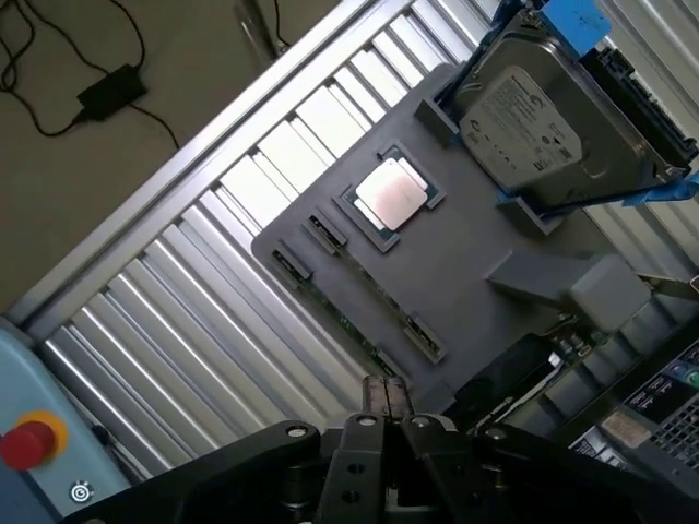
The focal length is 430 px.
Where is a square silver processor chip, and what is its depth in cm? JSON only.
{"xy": [391, 193], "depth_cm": 31.3}
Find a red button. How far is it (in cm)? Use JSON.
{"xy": [27, 444], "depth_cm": 27.9}
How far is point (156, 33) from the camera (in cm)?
114.4
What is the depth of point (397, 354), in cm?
33.4
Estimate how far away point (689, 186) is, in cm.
17.7
